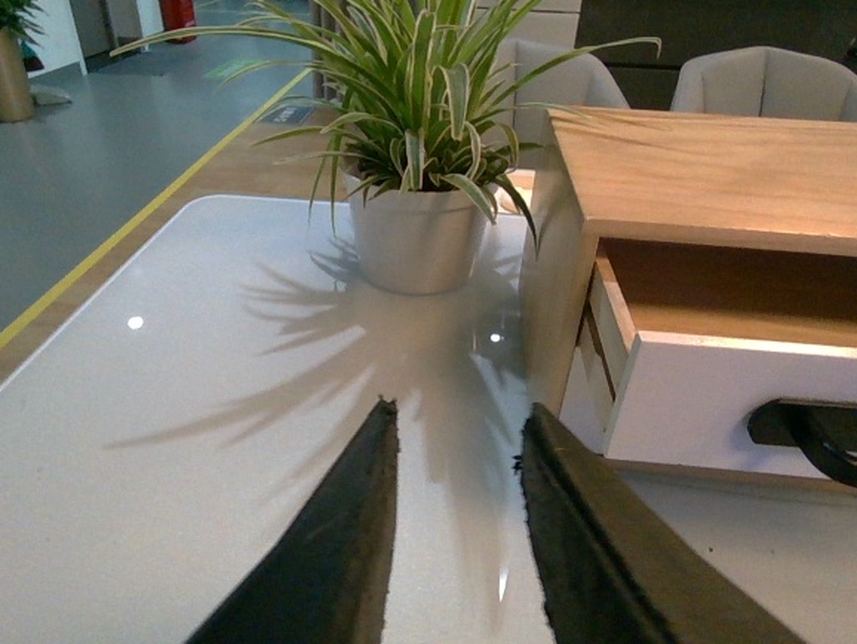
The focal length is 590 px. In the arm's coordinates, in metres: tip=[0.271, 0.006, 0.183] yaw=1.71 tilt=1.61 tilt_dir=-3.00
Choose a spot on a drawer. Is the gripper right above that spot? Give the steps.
Drawer: pixel (713, 399)
Spot straight below the gripper: below the image
Error right in the image ~ 0.140 m
Error up in the image ~ 0.140 m
Image right, in the arm's axes = (cos(yaw), sin(yaw)) = (cos(1.71), sin(1.71)) = (-0.139, 0.990)
Image up, in the arm's axes = (-sin(yaw), cos(yaw)) = (-0.990, -0.139)
Move = error right * image right + error up * image up = 0.140 * (-0.139, 0.990) + 0.140 * (-0.990, -0.139) = (-0.158, 0.119) m
New position = tip + move = (0.271, 0.006) + (-0.158, 0.119) = (0.113, 0.125) m
Length of the move = sqrt((-0.158)**2 + 0.119**2) = 0.198 m
Lined up (within 0.02 m)? 0.198 >= 0.02, so no
